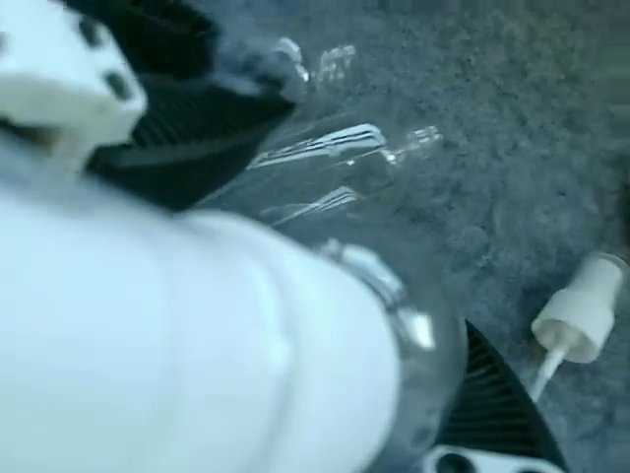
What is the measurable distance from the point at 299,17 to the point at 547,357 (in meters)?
0.189

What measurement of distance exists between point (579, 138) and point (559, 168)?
0.075 ft

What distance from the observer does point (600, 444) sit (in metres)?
0.158

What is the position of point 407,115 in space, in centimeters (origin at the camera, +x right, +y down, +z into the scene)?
(3.7, -5.6, 20.6)

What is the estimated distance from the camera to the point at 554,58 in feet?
0.760

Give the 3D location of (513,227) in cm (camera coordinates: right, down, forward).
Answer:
(7.9, -0.4, 18.9)

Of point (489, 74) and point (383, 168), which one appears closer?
point (383, 168)

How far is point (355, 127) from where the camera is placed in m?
0.199

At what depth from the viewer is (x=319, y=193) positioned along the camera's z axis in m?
0.172

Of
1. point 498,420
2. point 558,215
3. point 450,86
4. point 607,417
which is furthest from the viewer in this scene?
point 450,86

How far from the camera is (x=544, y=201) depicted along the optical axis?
0.196m

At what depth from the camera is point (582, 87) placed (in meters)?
0.226

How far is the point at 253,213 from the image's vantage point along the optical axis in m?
0.165

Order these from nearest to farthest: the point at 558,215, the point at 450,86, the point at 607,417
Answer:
1. the point at 607,417
2. the point at 558,215
3. the point at 450,86

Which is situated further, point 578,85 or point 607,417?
point 578,85

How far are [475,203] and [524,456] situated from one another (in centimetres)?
12.8

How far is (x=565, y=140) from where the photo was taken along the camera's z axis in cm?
21.1

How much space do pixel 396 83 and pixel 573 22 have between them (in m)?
0.117

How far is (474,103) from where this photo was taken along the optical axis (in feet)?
0.699

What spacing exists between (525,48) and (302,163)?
0.454ft

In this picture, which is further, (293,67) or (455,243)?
(293,67)

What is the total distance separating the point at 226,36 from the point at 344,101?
0.064m

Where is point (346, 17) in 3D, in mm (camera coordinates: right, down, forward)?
(10, -111, 226)
